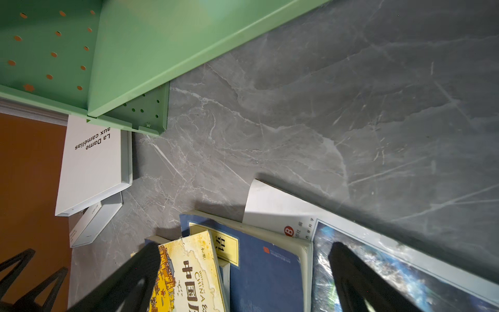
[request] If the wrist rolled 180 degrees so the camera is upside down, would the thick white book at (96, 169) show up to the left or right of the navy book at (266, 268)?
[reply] Right.
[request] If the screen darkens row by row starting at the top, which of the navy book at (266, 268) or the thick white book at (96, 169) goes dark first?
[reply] The thick white book.
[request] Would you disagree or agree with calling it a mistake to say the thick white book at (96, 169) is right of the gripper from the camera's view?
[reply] Agree.
